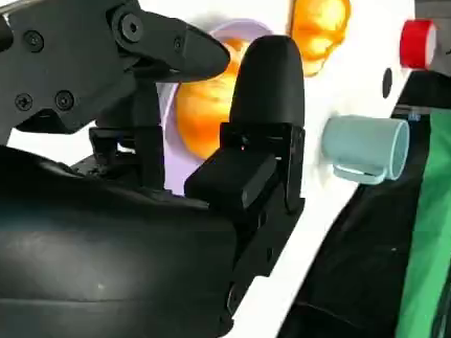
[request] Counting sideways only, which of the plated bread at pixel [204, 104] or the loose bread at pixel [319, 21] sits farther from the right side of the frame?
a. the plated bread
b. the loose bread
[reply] a
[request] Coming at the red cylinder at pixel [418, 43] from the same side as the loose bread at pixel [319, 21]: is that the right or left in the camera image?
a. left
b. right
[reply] a
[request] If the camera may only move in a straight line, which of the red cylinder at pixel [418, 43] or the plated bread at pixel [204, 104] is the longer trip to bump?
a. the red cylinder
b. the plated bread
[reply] a
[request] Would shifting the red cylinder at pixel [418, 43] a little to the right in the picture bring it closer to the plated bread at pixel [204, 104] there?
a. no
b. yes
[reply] a
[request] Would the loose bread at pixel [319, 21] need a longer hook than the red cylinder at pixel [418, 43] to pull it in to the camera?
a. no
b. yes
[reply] a
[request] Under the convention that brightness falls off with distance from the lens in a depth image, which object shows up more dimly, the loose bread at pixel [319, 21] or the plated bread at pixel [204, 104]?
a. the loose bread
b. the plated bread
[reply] a
